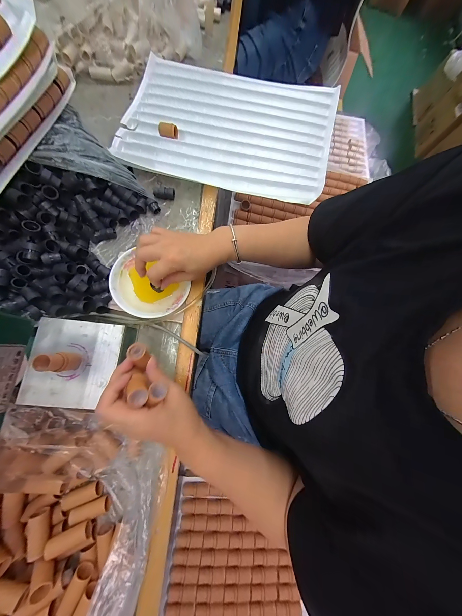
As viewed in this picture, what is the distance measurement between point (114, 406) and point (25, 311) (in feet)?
0.709

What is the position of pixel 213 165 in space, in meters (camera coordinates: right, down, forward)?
(-0.036, -0.296, 0.419)

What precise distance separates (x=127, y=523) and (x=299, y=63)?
1.376m

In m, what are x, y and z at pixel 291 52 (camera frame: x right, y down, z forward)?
(0.219, -0.920, 0.727)

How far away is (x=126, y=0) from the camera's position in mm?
439

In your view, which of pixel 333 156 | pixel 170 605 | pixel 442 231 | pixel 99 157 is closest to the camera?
pixel 442 231

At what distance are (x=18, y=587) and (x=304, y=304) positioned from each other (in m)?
0.475

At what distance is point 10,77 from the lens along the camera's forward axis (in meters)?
0.264

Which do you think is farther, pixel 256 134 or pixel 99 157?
pixel 256 134

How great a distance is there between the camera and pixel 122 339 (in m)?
0.308

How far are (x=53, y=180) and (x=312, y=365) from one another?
0.470 meters

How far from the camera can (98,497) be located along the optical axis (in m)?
0.291

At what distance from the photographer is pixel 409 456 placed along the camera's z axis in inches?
5.38

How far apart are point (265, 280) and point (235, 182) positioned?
26.3 centimetres

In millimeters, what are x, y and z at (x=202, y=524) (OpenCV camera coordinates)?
(-64, 483, 449)

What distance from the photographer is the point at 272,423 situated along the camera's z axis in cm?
26.9

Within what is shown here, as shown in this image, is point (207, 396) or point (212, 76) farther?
point (212, 76)

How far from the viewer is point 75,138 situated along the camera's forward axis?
0.343 m

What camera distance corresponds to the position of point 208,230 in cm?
39.8

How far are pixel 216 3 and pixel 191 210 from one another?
635mm

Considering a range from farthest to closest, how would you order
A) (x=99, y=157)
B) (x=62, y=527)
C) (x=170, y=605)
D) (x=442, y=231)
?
(x=170, y=605)
(x=99, y=157)
(x=62, y=527)
(x=442, y=231)

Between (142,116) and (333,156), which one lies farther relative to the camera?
(333,156)

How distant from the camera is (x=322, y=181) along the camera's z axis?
40.0 centimetres
